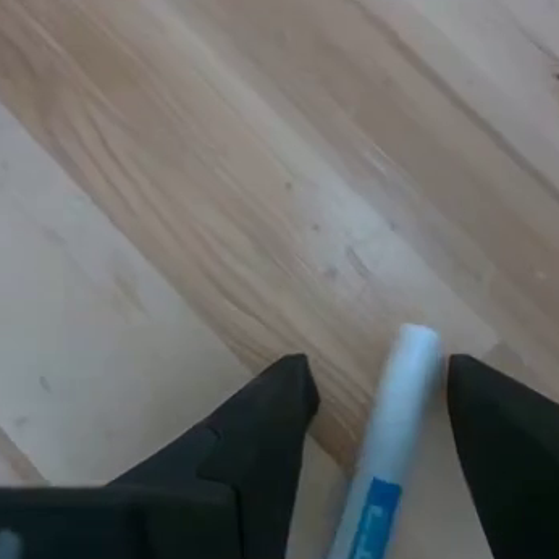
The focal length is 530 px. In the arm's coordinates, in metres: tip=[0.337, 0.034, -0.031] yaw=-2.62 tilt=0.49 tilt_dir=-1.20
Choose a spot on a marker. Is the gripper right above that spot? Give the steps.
Marker: pixel (391, 411)
Where the gripper would land: (373, 371)
Gap right in the image ≈ 0.001 m
Gap up in the image ≈ -0.006 m
Image right, in the arm's axes = (cos(yaw), sin(yaw)) = (cos(-2.62), sin(-2.62)) = (-0.867, -0.498)
Image up, in the arm's axes = (-sin(yaw), cos(yaw)) = (0.498, -0.867)
Move = gap right * image right + gap up * image up = 0.001 * (-0.867, -0.498) + (-0.006) * (0.498, -0.867) = (-0.004, 0.005) m
New position = tip + move = (0.337, 0.034) + (-0.004, 0.005) = (0.333, 0.039) m
Length of the move = sqrt((-0.004)^2 + 0.005^2) = 0.006 m
Lined up (within 0.02 m)? 0.006 < 0.02, so yes
